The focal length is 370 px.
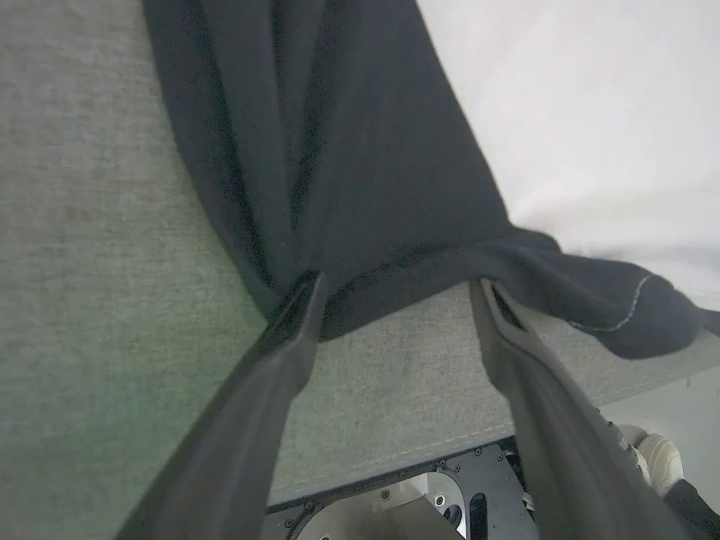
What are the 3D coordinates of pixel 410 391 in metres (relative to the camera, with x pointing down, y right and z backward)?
(0.050, 0.021, -0.152)

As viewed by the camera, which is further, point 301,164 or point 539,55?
point 539,55

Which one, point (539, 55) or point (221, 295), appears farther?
point (539, 55)

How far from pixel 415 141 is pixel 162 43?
0.265 ft

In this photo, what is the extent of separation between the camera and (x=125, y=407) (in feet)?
0.378

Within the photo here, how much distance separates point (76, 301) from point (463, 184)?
13.0 centimetres

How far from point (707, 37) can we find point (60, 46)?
11.11 inches

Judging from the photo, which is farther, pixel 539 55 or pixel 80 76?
pixel 539 55

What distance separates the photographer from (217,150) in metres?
0.110

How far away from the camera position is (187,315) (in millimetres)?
117

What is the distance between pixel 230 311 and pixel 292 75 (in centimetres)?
7.5

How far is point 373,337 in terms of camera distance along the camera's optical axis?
142 mm

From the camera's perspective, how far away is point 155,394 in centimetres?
11.7

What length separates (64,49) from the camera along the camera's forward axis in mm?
95

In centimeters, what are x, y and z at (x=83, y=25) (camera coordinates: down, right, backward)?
(-6.4, -7.2, -9.5)

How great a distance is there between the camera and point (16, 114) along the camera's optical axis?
0.094m

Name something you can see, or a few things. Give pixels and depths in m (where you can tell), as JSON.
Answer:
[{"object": "light shoe", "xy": [658, 454]}, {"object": "black sleeve", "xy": [355, 187], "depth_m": 0.125}]

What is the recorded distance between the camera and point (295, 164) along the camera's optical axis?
118 mm
